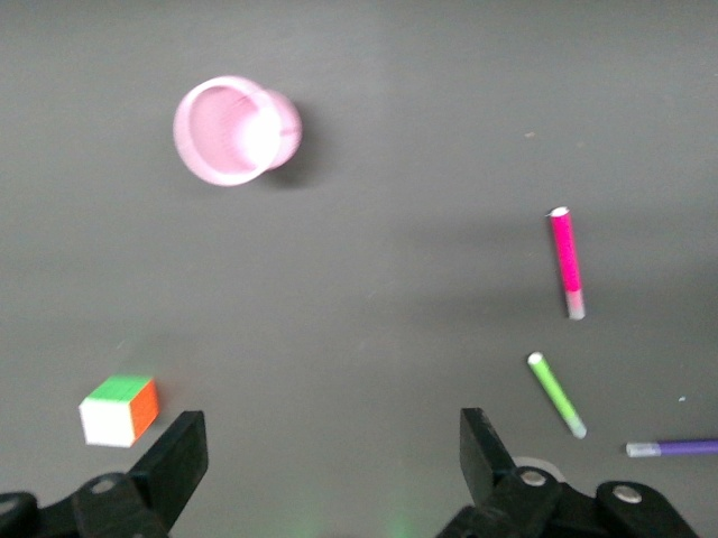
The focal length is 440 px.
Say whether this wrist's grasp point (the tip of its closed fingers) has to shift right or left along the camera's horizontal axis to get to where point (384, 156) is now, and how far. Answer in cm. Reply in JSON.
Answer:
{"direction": "right", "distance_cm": 3.4}

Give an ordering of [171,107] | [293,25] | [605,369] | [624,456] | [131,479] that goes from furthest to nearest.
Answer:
[624,456] > [605,369] > [171,107] > [293,25] > [131,479]

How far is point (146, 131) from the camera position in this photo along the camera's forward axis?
486 millimetres

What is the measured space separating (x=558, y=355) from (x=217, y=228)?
43.7cm

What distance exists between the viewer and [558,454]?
0.57 meters

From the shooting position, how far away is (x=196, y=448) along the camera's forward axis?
144 millimetres

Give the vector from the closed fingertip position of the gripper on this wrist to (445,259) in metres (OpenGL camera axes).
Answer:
(0.106, 0.079, -0.336)

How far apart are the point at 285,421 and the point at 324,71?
0.44 meters

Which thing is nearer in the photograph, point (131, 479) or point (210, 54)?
point (131, 479)

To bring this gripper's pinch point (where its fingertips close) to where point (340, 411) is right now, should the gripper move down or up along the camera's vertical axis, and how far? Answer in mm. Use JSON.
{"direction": "down", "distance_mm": 122}

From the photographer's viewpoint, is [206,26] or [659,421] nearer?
[206,26]

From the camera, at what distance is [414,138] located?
46.2 cm

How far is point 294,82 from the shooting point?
1.495 feet

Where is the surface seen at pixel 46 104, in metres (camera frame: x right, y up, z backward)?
(-0.356, 0.191, -0.486)

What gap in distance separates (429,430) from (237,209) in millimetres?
374

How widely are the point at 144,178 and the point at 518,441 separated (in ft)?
1.87

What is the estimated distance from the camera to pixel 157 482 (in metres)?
0.12

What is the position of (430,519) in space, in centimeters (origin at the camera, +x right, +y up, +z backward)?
(9.8, -35.4, -62.2)

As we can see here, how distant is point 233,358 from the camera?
1.859ft

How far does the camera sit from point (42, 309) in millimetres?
570

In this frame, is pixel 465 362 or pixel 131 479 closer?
pixel 131 479

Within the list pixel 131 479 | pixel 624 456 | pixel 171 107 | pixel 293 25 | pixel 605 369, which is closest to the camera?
pixel 131 479

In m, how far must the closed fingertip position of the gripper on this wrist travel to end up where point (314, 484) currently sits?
0.52

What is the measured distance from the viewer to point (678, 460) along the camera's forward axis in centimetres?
55.5

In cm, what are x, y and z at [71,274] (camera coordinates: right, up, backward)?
(-37.2, 0.0, -55.0)

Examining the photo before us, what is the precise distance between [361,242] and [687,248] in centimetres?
35.8

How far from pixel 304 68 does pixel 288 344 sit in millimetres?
322
